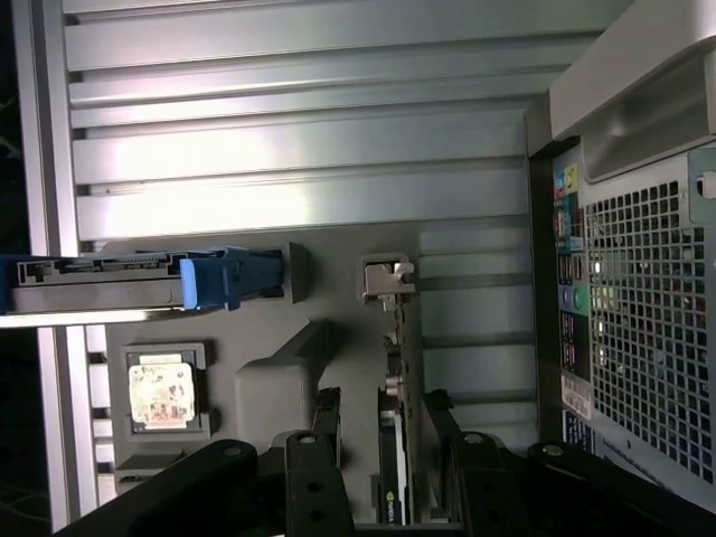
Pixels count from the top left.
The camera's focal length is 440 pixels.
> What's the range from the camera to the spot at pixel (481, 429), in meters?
That's 0.298 meters.
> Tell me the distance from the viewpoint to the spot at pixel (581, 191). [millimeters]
Looks like 241 millimeters.
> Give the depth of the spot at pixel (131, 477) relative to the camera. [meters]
0.288 meters.
